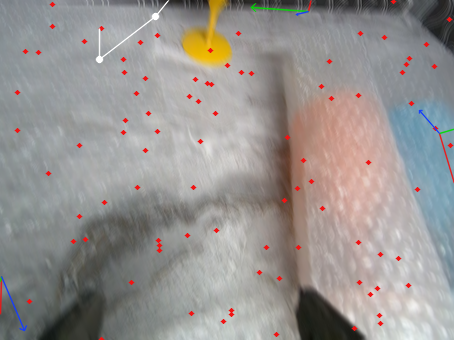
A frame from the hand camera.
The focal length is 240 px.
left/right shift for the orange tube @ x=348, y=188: right: 0.119 m
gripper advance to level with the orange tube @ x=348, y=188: 0.109 m
